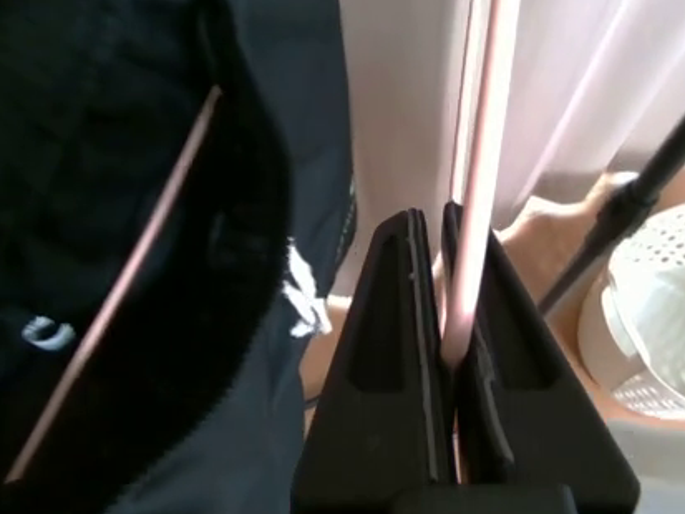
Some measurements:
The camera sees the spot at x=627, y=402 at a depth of 105.9 centimetres.
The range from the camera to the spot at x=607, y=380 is 108.8 centimetres.
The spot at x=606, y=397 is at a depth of 110.2 centimetres.
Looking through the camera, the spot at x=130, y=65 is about 22.2 centimetres away.
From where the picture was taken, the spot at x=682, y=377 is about 106.8 centimetres away.
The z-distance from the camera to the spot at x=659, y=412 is 95.4 centimetres.
